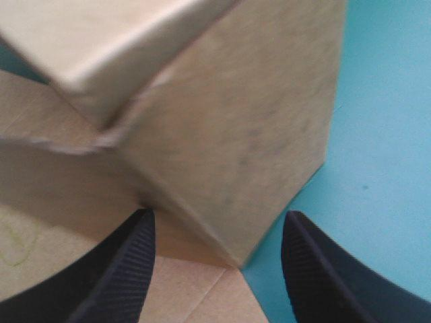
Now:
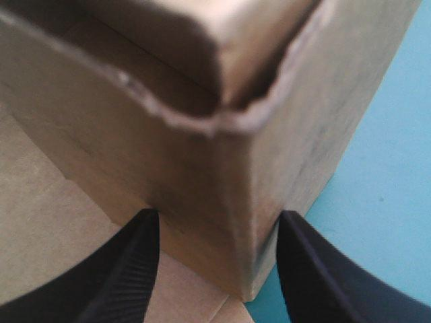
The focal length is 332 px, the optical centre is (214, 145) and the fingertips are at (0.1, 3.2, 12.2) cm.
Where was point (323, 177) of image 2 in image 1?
[303, 166]
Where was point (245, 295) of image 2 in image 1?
[229, 261]
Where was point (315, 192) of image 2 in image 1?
[295, 178]
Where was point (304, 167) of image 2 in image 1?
[248, 159]
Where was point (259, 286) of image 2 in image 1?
[244, 251]
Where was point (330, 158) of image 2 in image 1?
[298, 151]
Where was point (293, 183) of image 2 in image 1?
[238, 171]
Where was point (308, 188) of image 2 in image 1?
[275, 175]
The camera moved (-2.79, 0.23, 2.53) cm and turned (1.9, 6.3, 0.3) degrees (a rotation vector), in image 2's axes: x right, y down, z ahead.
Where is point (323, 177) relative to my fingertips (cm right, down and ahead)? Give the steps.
In image 1: (303, 166)
Lens distortion: small
Without the rotation = (303, 166) rotated by (-1.9, -6.3, -0.3) degrees = (265, 176)
Disparity in x = 265 - 323 = -58 px
Pixels from centre = 265 - 214 = 51 px
Depth = (focal length × move right - pixels from centre × move ahead) / disparity = (332 × (-2.79) - 51 × 2.53) / (-58) = (-926.28 - 129.03) / (-58) = -1055.31 / (-58) = 18.2 cm
Right of the camera = (x - centre x) × depth / focal length = (323 - 214) × 18.2 / 332 = 6.0 cm
Down from the camera = (y - centre y) × depth / focal length = (177 - 145) × 18.2 / 332 = 1.8 cm
Offset = (right, down, depth) - fingertips = (6.0, 1.8, 18.2) - (0.1, 3.2, 12.2) = (5.9, -1.4, 6.0) cm
Is that point where the fingertips would close? no
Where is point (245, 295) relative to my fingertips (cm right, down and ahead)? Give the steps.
In image 1: (229, 261)
Lens distortion: small
Without the rotation = (229, 261) rotated by (-1.9, -6.3, -0.3) degrees = (193, 274)
Disparity in x = 193 - 245 = -52 px
Pixels from centre = 193 - 214 = -21 px
Depth = (focal length × move right - pixels from centre × move ahead) / disparity = (332 × (-2.79) - (-21) × 2.53) / (-52) = (-926.28 - (-53.13)) / (-52) = -873.15 / (-52) = 16.8 cm
Right of the camera = (x - centre x) × depth / focal length = (245 - 214) × 16.8 / 332 = 1.6 cm
Down from the camera = (y - centre y) × depth / focal length = (295 - 145) × 16.8 / 332 = 7.6 cm
Offset = (right, down, depth) - fingertips = (1.6, 7.6, 16.8) - (0.1, 3.2, 12.2) = (1.5, 4.4, 4.6) cm
Is that point where the fingertips would close? no
